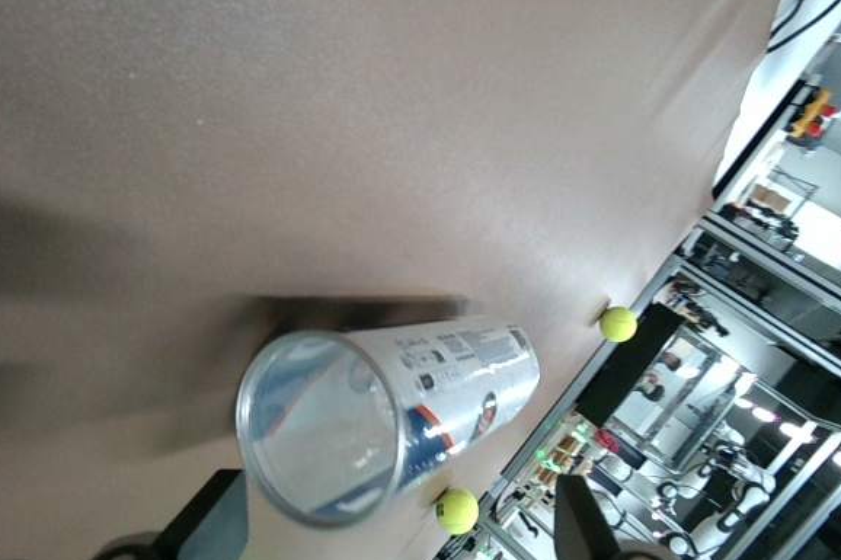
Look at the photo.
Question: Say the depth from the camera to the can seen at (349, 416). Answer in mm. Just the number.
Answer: 235

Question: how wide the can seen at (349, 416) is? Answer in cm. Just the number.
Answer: 6.5

